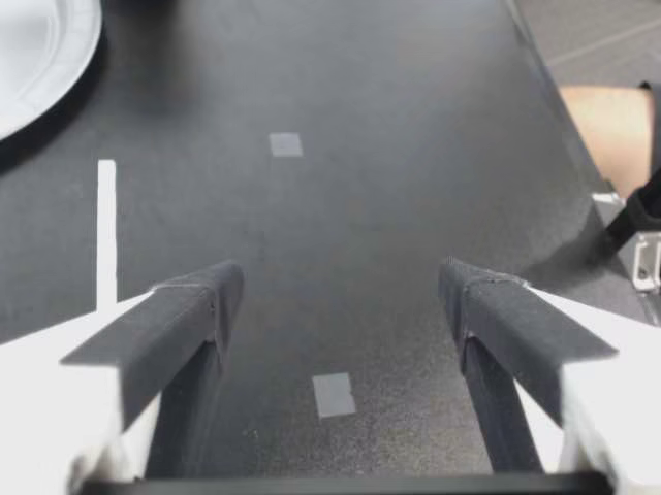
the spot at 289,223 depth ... 15 in
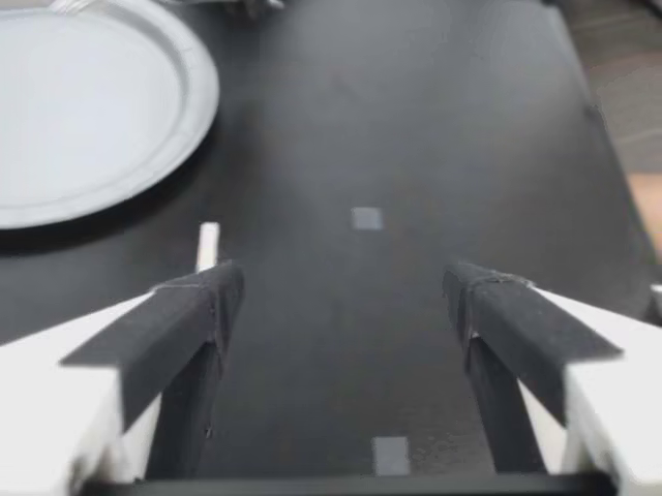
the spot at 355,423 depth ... 14 in
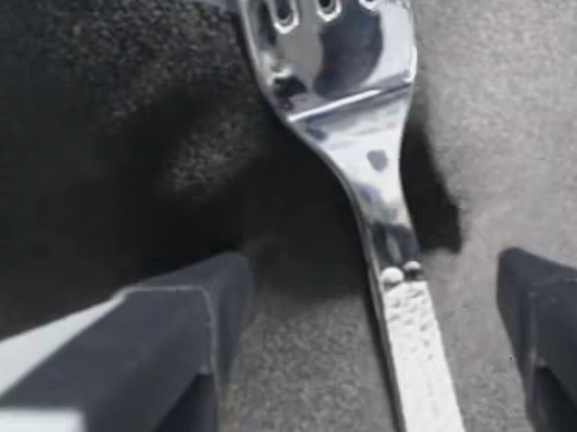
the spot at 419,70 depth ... 6 in
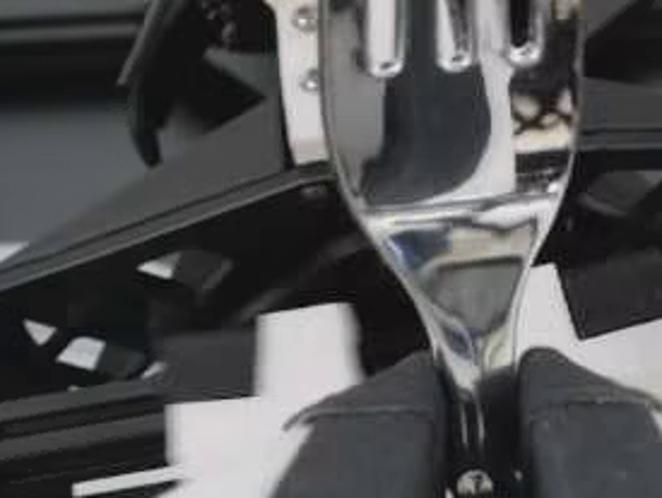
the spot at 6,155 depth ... 21 in
